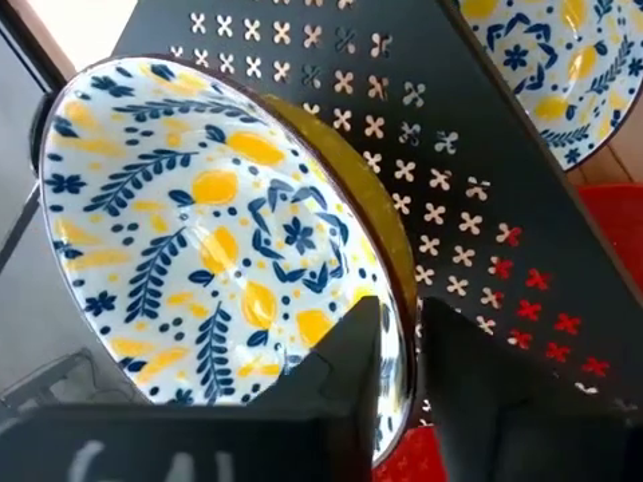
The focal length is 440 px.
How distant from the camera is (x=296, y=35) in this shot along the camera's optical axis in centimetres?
14.1

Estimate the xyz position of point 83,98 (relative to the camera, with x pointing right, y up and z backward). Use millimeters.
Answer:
(-64, 39, -125)

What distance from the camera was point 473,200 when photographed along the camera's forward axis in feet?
0.414

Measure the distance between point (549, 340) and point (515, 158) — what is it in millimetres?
59

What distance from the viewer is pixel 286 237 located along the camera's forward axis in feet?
0.525

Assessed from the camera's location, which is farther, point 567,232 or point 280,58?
point 280,58

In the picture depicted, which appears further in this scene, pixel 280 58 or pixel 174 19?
pixel 174 19

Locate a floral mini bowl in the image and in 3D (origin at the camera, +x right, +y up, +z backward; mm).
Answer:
(216, 255), at (-40, -5, -174)

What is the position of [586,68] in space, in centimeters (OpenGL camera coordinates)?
(13.2, 8.7, -20.4)

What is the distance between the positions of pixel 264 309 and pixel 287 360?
21mm

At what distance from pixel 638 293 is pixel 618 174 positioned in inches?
5.88

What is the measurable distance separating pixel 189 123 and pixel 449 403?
0.110 metres

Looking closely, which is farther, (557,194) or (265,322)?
(265,322)

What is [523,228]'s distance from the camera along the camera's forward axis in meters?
0.121

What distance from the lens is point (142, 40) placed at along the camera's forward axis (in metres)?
0.180

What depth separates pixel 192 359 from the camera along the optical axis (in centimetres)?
16.8

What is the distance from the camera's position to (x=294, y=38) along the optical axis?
0.465 ft

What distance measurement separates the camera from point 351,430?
0.046m
